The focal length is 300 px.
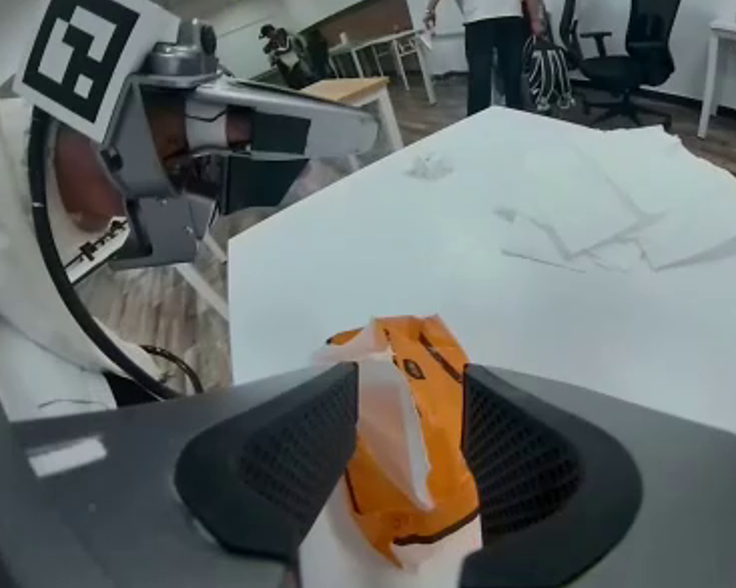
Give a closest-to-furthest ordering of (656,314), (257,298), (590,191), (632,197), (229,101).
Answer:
1. (229,101)
2. (656,314)
3. (632,197)
4. (590,191)
5. (257,298)

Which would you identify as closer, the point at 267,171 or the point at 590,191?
the point at 267,171

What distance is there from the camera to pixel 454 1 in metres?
2.083

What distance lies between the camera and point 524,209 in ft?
0.919

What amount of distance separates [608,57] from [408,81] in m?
2.850

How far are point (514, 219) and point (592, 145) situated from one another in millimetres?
145

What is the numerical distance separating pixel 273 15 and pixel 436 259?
6580 mm

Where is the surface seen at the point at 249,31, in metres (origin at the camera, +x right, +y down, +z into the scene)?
(-2.338, -4.562, 4.038)

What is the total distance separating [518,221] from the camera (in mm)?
281

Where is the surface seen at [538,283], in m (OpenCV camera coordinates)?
(0.148, -0.004, 0.239)

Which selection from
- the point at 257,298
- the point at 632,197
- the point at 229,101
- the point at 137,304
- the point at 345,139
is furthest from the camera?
the point at 137,304

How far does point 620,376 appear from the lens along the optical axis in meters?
0.168

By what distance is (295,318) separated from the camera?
0.323 meters

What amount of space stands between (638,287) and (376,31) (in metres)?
4.919

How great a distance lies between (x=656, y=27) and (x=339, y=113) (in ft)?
7.086

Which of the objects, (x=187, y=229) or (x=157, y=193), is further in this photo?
(x=187, y=229)

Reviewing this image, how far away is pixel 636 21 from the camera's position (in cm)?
87.9

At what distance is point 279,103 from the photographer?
12.6cm

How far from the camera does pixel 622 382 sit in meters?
0.166

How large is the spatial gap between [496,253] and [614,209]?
12.5cm

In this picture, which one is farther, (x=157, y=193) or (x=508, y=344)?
(x=508, y=344)

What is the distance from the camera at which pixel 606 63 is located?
1113 millimetres

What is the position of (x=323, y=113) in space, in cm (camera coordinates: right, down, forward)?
(-2.5, -9.2, 13.8)
